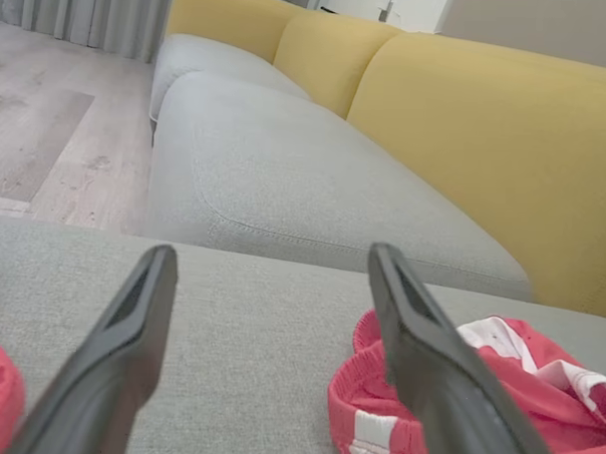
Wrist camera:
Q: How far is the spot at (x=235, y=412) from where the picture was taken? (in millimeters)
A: The camera is 248 mm from the spot at (x=235, y=412).
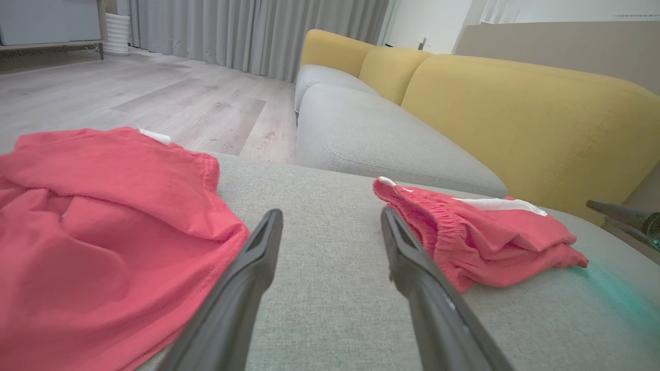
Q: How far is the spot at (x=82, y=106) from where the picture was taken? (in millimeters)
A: The camera is 1235 mm from the spot at (x=82, y=106).
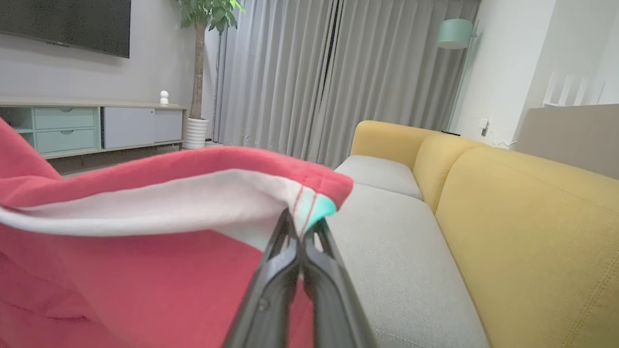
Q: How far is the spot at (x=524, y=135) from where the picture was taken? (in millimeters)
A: The camera is 1508 mm from the spot at (x=524, y=135).
